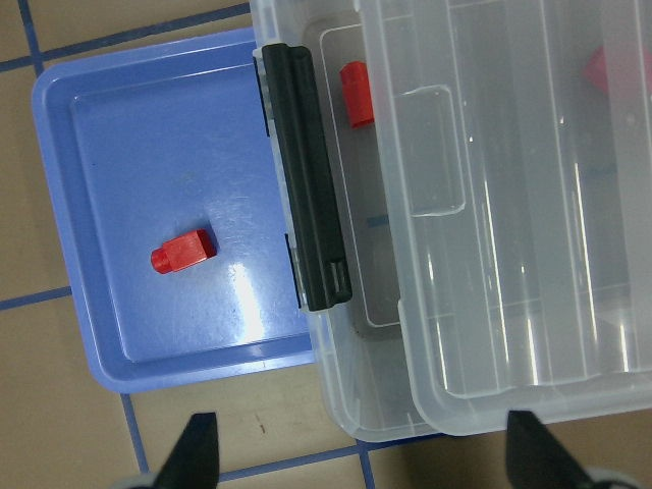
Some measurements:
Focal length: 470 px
What's the distance between the gripper's fingertips and the red block at [191, 249], in m?
0.349m

